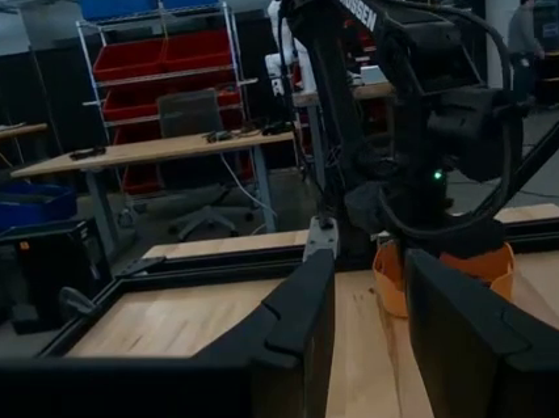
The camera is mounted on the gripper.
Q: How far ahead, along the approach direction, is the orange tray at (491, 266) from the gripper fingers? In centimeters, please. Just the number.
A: 34.4
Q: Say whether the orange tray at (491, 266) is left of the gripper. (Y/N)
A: N.
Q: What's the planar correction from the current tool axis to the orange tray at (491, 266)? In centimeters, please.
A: 18.2 right, 19.5 down
